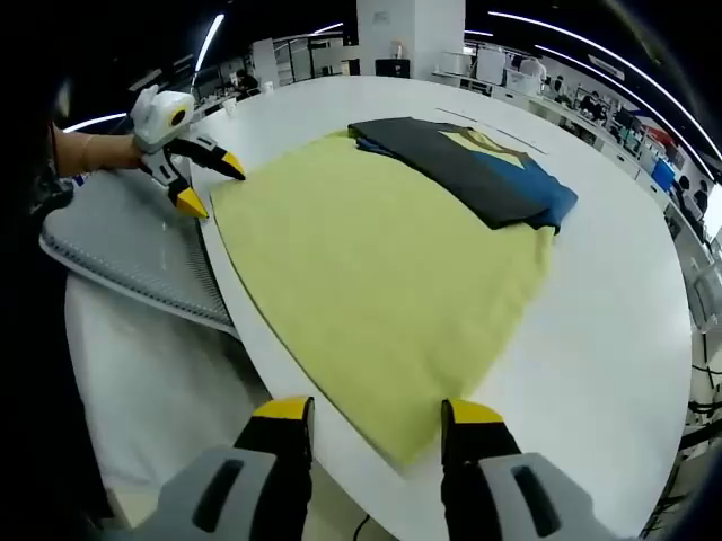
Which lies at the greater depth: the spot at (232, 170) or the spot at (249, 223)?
the spot at (232, 170)

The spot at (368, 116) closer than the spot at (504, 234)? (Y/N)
N

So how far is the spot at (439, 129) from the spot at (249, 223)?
35.1 centimetres

